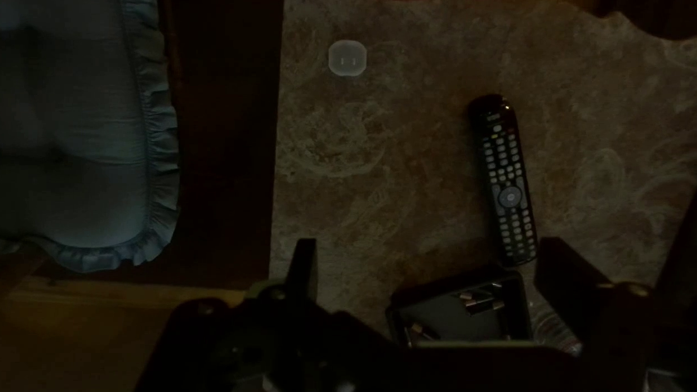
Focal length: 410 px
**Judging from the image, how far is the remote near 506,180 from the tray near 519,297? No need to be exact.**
153mm

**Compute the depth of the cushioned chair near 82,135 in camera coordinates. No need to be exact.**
577mm

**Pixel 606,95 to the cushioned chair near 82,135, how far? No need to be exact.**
676mm

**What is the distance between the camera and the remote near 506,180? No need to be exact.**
448mm

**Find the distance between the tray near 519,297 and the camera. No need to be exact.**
497mm

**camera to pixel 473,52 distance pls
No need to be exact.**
443mm

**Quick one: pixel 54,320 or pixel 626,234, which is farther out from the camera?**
pixel 54,320

